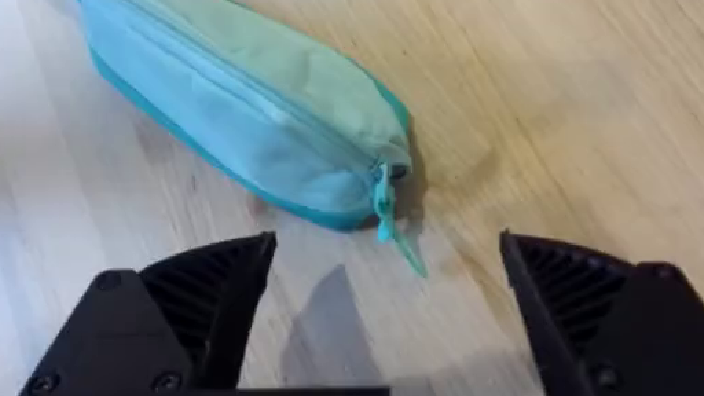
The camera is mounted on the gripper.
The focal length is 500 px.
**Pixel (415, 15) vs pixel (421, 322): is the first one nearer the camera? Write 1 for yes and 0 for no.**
0

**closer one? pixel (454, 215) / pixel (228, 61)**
Pixel (228, 61) is nearer the lens.

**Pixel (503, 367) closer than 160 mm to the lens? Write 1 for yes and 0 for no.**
0

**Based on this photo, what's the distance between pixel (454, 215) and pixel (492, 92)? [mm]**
They're about 73 mm apart.

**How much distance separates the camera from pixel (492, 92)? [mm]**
Estimated at 276 mm.

